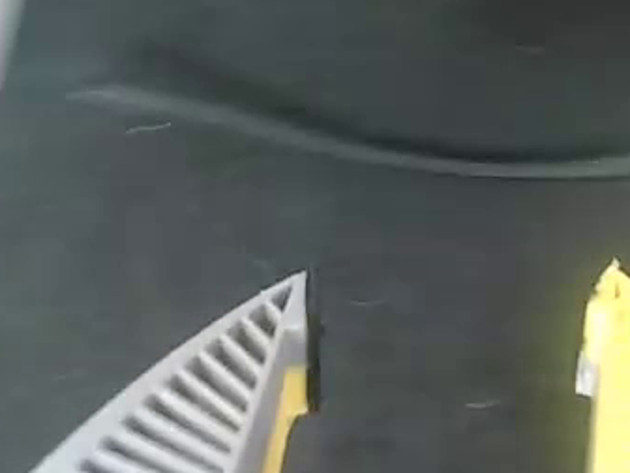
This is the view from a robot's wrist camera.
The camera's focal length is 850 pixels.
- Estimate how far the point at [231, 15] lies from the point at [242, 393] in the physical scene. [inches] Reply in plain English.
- Straight-line distance, the point at [242, 393] to the point at [231, 15]: 3.7 in.
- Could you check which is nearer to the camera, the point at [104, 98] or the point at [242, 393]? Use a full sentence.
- In this photo, of the point at [104, 98] and the point at [242, 393], the one closer to the camera is the point at [242, 393].
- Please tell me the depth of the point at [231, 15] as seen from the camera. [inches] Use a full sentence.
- In camera coordinates, the point at [231, 15] has a depth of 6.9 in.
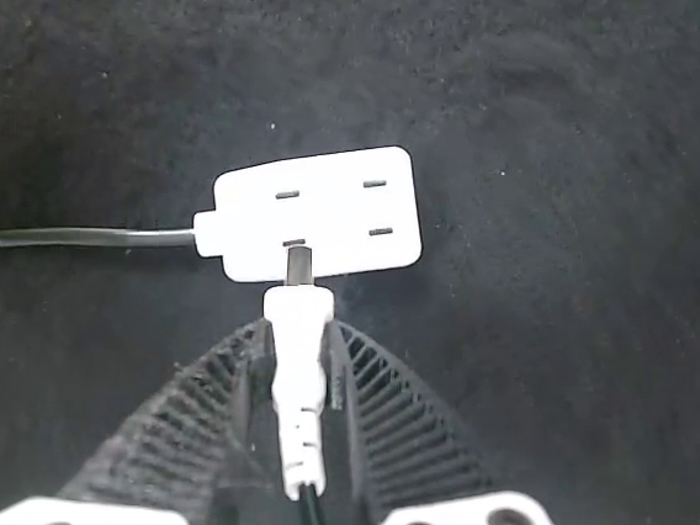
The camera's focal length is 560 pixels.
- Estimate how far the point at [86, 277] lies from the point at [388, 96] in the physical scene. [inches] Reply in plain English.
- Straight-line distance, the point at [388, 96] to the point at [86, 277]: 3.9 in.
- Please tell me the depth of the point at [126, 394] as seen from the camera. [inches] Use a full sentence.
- In camera coordinates, the point at [126, 394] has a depth of 6.2 in.
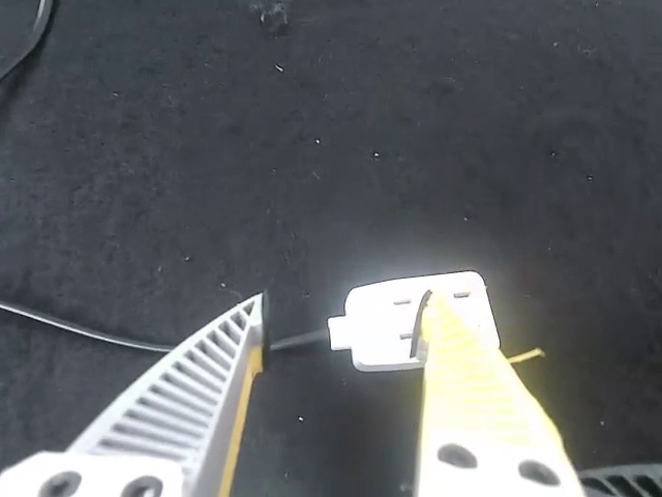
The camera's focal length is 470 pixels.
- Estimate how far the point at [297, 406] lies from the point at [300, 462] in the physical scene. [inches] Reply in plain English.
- Straight-line distance, the point at [300, 462] to the point at [297, 406]: 0.7 in.
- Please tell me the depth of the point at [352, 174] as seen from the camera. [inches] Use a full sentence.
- In camera coordinates, the point at [352, 174] has a depth of 8.0 in.
